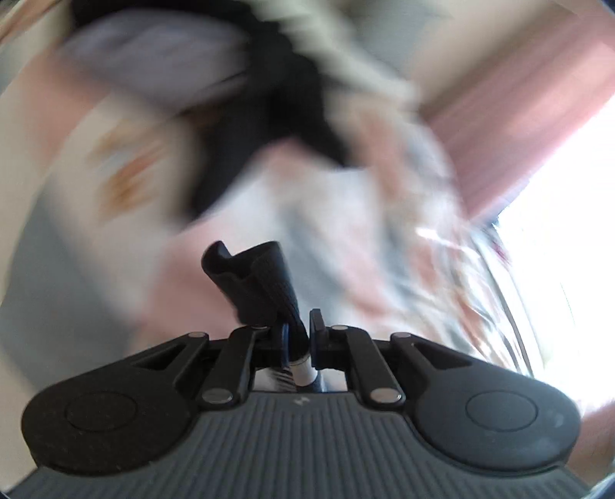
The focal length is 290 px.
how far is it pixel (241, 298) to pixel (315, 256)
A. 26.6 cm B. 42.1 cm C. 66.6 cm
A.
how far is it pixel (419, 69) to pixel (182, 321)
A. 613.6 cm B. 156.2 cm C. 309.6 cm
B.
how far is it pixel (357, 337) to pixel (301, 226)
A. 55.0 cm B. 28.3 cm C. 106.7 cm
B.
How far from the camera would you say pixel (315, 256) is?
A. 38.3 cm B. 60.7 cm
A.
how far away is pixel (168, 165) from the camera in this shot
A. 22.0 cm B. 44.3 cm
A.
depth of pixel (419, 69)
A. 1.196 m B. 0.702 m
A.
